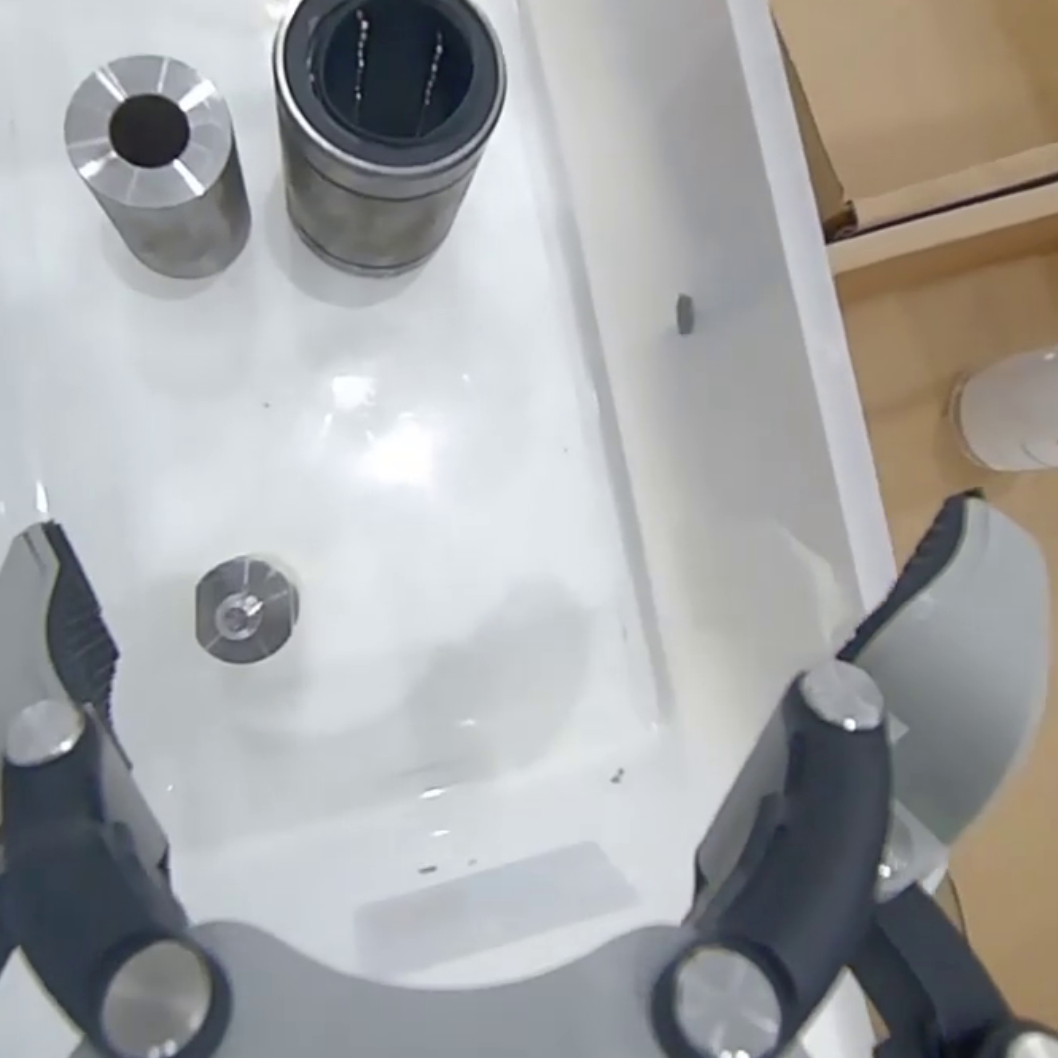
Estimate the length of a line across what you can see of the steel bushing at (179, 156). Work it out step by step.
Real size ≈ 3.6 cm
Edge pixels: (100, 206), (233, 124)
Size in pixels = √((233 − 100)² + (206 − 124)²) = 156 px
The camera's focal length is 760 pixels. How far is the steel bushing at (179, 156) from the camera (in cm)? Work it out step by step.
Depth = focal length × real size ÷ size in pixels = 760 × 3.6 ÷ 156 = 17.5 cm
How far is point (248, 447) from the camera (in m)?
0.23
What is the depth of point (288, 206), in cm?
22.7
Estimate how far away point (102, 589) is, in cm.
21.7
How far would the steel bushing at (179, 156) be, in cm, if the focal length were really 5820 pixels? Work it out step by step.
Depth = focal length × real size ÷ size in pixels = 5820 × 3.6 ÷ 156 = 134.3 cm
